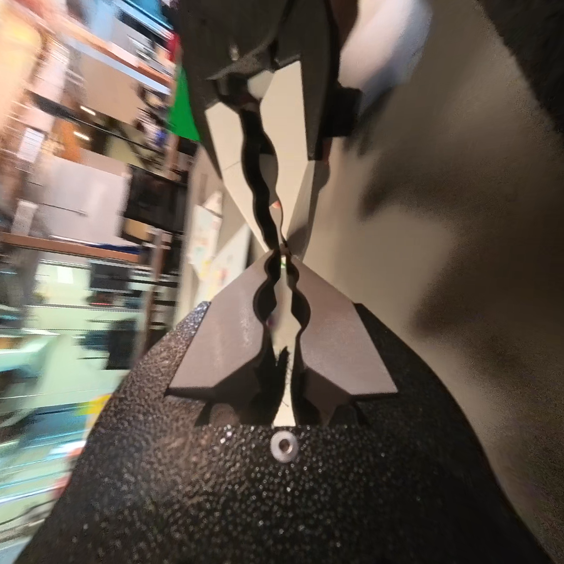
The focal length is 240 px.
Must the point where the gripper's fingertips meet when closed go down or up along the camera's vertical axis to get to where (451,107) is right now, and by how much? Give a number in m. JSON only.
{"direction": "up", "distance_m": 0.074}

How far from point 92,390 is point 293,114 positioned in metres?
6.725

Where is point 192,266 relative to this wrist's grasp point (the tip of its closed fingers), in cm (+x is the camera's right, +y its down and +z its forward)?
(-21.5, -2.3, 41.6)

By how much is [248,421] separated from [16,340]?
21.390 feet

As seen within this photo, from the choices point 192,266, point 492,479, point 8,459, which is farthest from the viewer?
point 8,459

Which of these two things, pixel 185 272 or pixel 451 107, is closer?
pixel 451 107

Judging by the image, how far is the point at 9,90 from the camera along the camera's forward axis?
414.9 centimetres

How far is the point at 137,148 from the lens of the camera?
190.95 inches

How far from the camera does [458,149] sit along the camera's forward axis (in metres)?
0.115

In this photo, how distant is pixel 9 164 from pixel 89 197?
1.156 m

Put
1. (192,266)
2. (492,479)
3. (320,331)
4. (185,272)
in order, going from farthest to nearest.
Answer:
1. (185,272)
2. (192,266)
3. (320,331)
4. (492,479)

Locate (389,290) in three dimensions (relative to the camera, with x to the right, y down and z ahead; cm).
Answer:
(6.1, 0.5, 13.5)

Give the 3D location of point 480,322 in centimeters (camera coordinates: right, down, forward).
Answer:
(8.3, 1.7, 9.9)

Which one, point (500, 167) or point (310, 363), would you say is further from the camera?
point (500, 167)

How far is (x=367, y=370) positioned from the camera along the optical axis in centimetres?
7.0

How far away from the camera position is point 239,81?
0.440 ft

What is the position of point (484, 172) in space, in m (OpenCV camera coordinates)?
(0.090, -0.048, 0.105)

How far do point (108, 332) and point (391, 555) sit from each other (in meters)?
3.468

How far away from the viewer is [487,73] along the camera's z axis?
109 mm

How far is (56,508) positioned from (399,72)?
235 millimetres

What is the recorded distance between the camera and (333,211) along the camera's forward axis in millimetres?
184

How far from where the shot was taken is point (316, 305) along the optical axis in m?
0.094

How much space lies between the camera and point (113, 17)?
14.844 feet

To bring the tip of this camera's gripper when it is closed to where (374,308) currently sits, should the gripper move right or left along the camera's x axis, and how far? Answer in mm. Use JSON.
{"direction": "right", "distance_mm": 55}

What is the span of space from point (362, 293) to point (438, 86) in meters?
0.119

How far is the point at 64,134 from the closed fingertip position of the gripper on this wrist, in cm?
704.6
